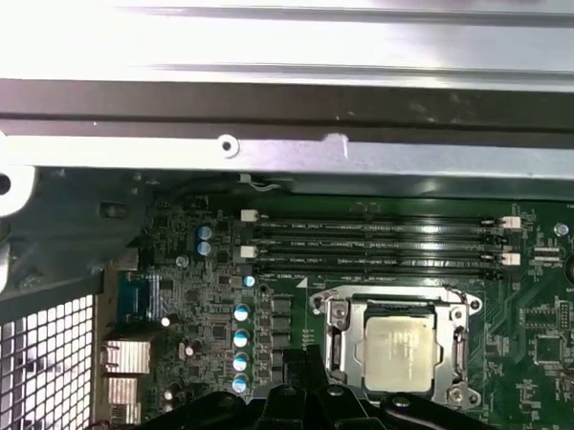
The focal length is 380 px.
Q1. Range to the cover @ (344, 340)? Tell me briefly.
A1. Seen from the camera, the cover @ (344, 340) lies at a depth of 0.220m.

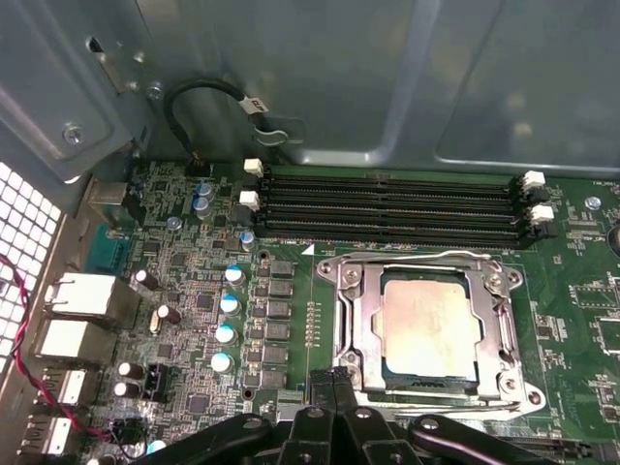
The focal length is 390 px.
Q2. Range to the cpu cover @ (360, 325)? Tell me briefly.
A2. Seen from the camera, the cpu cover @ (360, 325) lies at a depth of 0.176m.

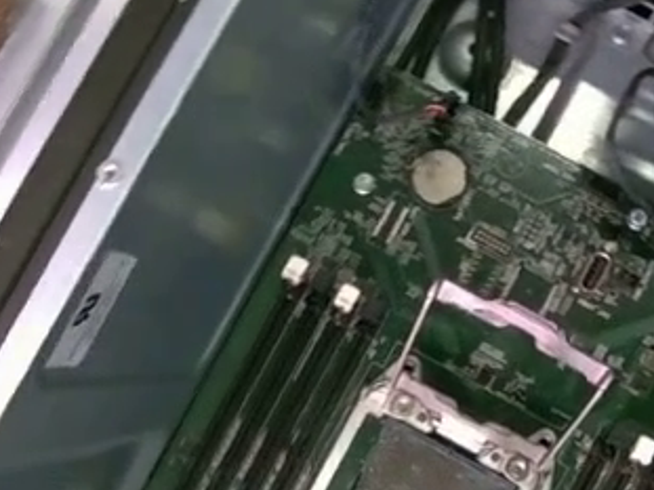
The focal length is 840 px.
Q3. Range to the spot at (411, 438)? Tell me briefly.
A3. Seen from the camera, the spot at (411, 438) lies at a depth of 0.290m.

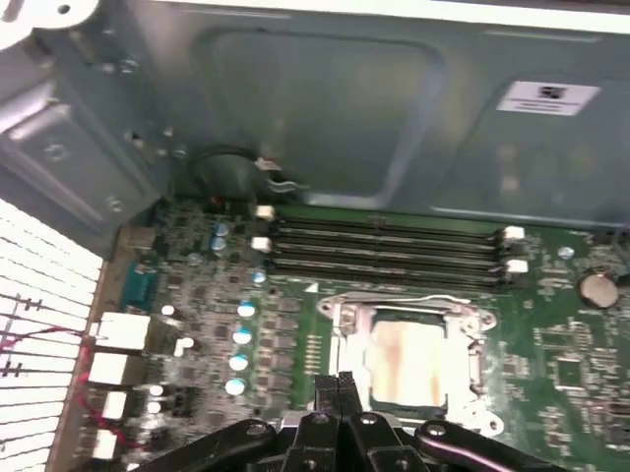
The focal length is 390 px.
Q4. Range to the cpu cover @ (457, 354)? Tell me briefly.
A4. Seen from the camera, the cpu cover @ (457, 354) lies at a depth of 0.213m.

